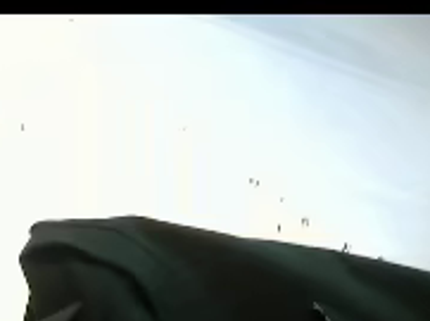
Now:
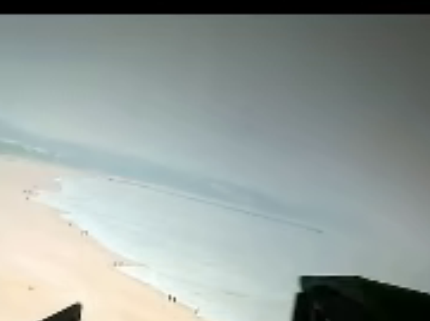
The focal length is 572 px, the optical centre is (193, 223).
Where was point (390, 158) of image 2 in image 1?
out of view
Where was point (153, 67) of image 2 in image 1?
out of view
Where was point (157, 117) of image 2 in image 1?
out of view
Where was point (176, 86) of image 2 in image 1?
out of view
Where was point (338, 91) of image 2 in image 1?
out of view
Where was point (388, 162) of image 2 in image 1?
out of view
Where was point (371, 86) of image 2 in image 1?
out of view
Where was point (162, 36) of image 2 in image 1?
out of view
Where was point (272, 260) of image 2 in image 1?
[370, 137]
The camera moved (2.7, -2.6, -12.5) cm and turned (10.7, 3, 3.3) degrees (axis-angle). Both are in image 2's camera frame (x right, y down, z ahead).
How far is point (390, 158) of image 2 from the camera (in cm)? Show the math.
In image 1: out of view, so can't triangulate
Depth by eye ≈ 58.8 cm
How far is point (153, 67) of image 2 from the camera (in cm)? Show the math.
In image 1: out of view, so can't triangulate
Depth by eye ≈ 55.6 cm
